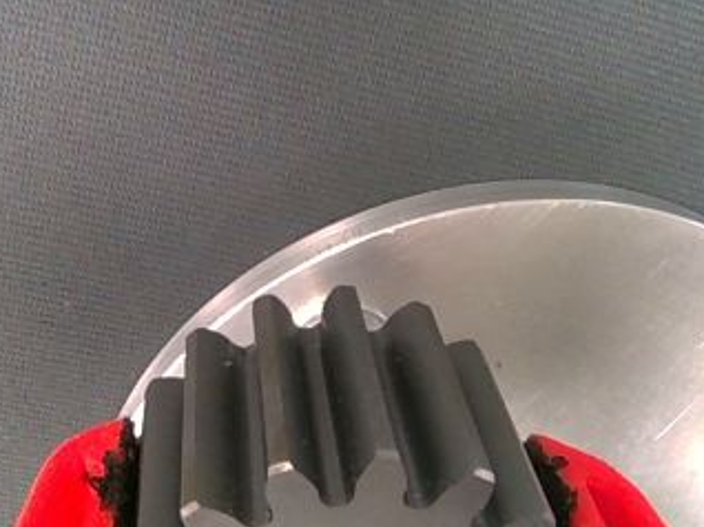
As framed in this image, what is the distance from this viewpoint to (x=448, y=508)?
7.6 cm

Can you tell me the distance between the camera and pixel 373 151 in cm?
12.4

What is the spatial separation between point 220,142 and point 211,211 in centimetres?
1.0

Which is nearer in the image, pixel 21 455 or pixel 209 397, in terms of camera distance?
pixel 209 397

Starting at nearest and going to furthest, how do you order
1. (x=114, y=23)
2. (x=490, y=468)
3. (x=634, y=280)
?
1. (x=490, y=468)
2. (x=114, y=23)
3. (x=634, y=280)

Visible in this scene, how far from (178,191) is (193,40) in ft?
0.07

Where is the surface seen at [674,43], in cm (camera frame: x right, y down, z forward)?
(4.5, -3.1, 12.6)

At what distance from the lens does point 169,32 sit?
111mm

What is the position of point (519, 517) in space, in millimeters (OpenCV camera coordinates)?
(14, 22, 78)

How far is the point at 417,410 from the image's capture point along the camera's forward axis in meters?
0.08

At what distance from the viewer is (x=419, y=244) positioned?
0.12 m

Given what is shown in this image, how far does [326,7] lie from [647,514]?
0.235 feet

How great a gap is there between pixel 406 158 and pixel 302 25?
0.081 feet

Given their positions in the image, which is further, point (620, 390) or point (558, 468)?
point (620, 390)

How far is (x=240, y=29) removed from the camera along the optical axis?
112 mm

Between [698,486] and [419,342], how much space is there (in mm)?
86

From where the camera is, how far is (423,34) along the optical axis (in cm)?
11.8

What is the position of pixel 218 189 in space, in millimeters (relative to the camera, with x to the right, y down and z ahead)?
(-19, -11, 121)

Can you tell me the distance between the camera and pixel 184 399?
0.09 m

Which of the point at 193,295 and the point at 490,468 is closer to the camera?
the point at 490,468

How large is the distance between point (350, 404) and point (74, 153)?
0.06 metres

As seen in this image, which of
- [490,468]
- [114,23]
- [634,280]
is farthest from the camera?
[634,280]

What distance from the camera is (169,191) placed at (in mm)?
120
